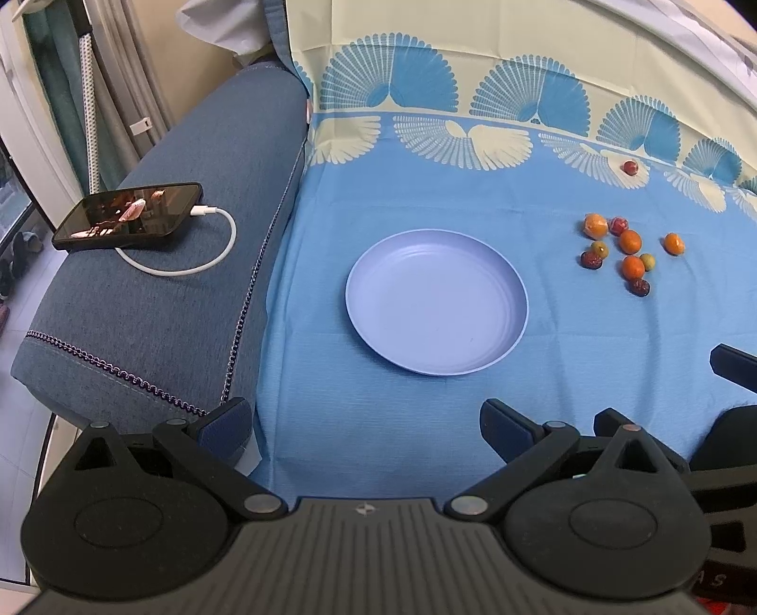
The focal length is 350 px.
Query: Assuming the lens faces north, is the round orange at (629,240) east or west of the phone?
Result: East.
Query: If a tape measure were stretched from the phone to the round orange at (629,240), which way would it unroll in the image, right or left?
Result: Right.
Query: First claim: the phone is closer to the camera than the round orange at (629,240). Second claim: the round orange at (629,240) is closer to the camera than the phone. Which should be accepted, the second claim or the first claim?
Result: The first claim.
